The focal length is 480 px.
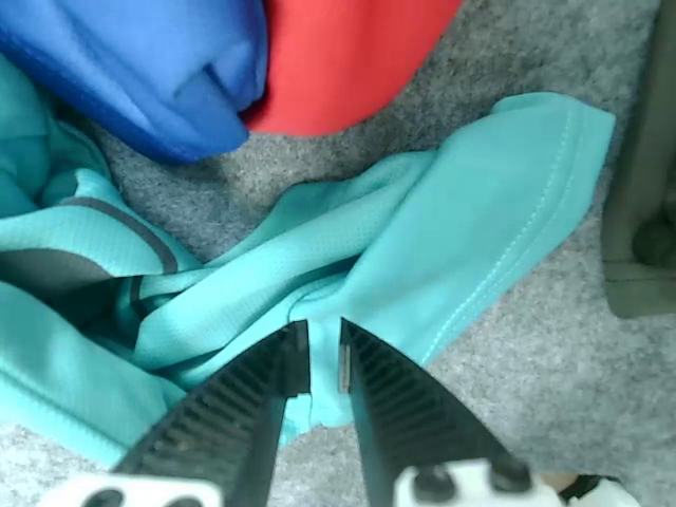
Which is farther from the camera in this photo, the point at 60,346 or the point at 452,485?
the point at 60,346

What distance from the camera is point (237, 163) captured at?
0.508ft

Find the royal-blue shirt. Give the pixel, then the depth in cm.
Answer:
(138, 74), 8.4 cm

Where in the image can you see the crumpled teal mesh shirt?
(475, 211)

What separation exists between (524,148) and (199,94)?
79mm

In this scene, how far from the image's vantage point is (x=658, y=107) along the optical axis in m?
0.146

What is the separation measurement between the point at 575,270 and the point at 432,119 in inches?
2.90

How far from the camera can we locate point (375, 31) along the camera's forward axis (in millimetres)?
106

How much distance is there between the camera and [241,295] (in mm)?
133

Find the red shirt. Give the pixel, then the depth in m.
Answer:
(349,54), 0.106 m

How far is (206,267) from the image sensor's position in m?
0.137

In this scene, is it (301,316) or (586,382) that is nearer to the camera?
(301,316)

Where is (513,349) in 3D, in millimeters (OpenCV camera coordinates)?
(66, 35, 177)

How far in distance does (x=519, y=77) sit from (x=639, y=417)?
0.144 metres

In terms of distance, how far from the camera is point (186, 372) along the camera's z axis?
5.77 inches

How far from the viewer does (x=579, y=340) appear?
17.7 cm

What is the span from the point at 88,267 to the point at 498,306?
0.131m

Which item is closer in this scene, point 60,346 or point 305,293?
point 60,346

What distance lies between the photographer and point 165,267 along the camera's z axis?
0.419 feet

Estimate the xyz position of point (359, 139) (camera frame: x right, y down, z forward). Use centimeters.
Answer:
(0.8, -3.7, 15.2)
